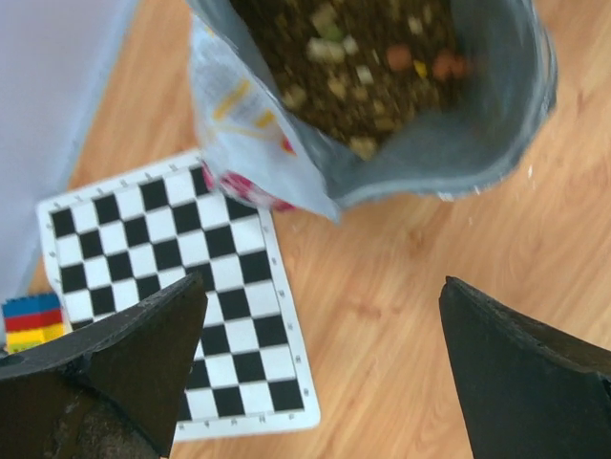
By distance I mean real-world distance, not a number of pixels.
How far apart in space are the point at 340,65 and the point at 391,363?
0.295 m

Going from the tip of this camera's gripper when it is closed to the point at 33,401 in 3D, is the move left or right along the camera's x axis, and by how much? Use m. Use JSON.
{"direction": "left", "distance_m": 0.046}

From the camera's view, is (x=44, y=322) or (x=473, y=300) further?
(x=44, y=322)

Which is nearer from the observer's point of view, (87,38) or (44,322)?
(87,38)

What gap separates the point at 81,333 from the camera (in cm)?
9.4

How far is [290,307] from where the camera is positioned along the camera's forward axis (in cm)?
45.9

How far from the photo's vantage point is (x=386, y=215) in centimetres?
42.4

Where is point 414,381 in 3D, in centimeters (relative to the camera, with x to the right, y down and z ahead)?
(11.3, 15.7, 41.9)

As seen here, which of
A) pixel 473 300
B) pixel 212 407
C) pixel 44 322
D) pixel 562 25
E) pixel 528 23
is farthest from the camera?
pixel 44 322

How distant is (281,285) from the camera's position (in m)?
0.462

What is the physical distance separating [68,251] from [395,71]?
1.580 ft

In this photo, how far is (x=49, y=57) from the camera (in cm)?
48.3

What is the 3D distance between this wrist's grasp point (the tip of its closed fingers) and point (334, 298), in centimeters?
30.2

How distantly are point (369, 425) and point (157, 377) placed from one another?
386mm

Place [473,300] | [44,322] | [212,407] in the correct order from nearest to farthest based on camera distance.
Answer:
[473,300]
[212,407]
[44,322]

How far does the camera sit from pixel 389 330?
1.398 ft

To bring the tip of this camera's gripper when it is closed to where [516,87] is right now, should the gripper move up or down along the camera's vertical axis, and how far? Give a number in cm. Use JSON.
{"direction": "up", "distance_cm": 9.2}

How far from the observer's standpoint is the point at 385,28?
0.982 feet

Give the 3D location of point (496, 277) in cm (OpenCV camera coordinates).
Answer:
(18.6, 4.7, 39.0)

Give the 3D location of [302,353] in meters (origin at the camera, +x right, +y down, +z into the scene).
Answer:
(-0.003, 0.137, 0.457)

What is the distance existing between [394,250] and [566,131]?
19.4cm

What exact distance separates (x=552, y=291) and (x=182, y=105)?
0.447 metres

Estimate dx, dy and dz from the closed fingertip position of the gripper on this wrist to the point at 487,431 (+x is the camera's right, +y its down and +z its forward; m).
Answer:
(0.041, 0.033, -0.046)

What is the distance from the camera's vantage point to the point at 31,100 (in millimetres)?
491

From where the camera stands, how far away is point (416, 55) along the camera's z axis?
295 millimetres

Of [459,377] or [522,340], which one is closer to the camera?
[522,340]

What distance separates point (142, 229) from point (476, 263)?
39.0 cm
